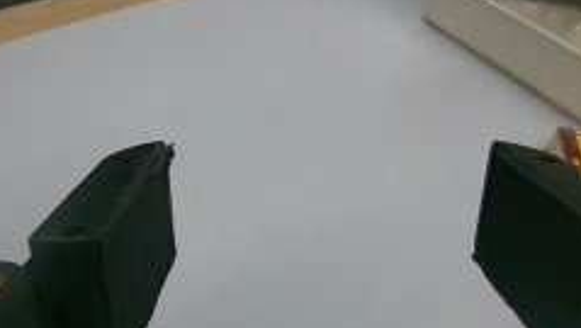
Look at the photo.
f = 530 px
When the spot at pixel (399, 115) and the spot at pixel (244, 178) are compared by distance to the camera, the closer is the spot at pixel (244, 178).
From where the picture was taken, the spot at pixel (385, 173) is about 0.346 meters away.
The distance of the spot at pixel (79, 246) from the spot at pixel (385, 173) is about 0.290 meters.
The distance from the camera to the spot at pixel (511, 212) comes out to 0.093 meters.
